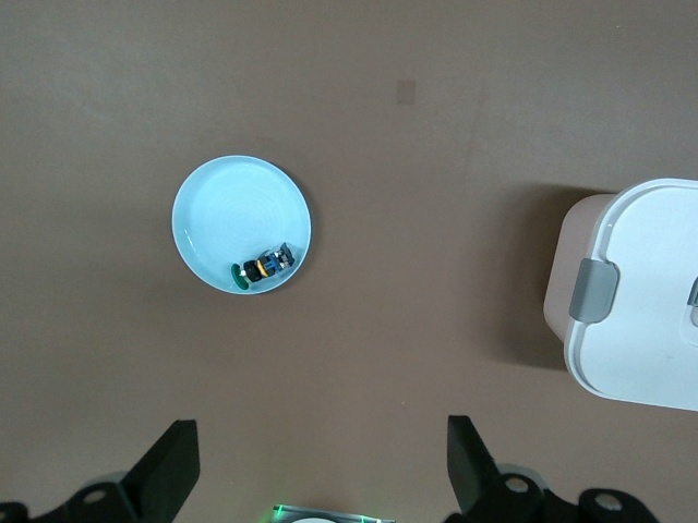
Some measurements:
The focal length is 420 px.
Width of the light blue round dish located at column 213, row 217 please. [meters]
0.187 meters.

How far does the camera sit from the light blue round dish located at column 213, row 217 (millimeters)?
572 millimeters.

